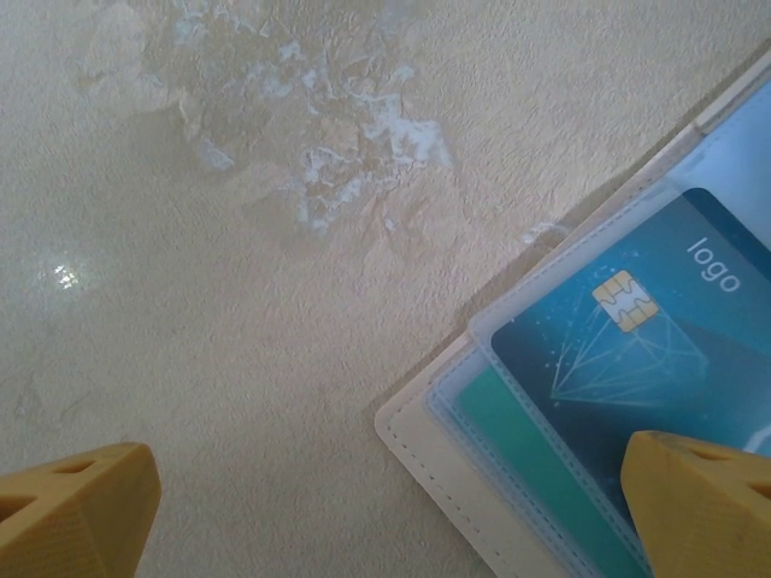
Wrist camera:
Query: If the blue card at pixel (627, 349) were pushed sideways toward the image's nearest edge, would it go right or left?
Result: right
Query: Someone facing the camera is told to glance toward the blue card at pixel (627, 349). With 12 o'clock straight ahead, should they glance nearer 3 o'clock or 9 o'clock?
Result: 9 o'clock
